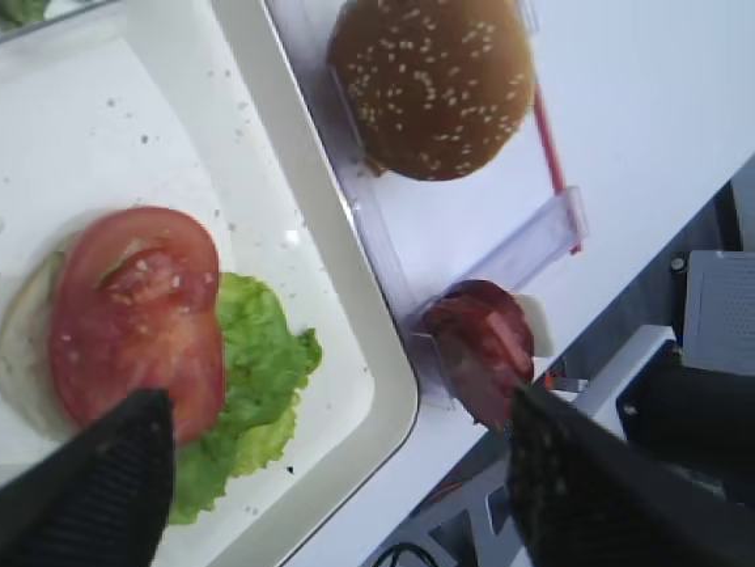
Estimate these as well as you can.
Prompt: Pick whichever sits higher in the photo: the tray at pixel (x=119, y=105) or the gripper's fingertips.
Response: The tray at pixel (x=119, y=105)

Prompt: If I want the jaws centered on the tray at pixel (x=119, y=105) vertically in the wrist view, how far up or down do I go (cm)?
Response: 4.4 cm up

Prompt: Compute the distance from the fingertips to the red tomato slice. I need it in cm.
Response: Around 13.5 cm

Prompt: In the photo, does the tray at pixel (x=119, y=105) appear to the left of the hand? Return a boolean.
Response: True

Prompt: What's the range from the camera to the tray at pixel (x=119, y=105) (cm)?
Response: Around 24.8 cm

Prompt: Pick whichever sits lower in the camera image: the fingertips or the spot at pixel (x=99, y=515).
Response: The spot at pixel (x=99, y=515)

